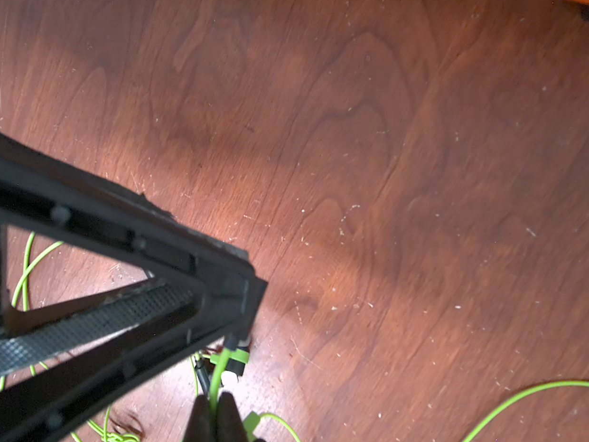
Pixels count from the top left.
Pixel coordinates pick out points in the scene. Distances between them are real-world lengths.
| the spot at pixel 573,410 ↔ the spot at pixel 560,281 distance | 5.4 centimeters |
| camera range to the spot at pixel 356,63 | 16.5 centimeters |
| depth of the spot at pixel 560,281 | 17.1 centimeters |
| 3D dist the spot at pixel 470,202 to the spot at pixel 356,63 | 7.9 centimeters |
| estimated depth of the spot at pixel 423,172 | 16.8 centimeters |
| the spot at pixel 470,202 depth | 16.9 centimeters |
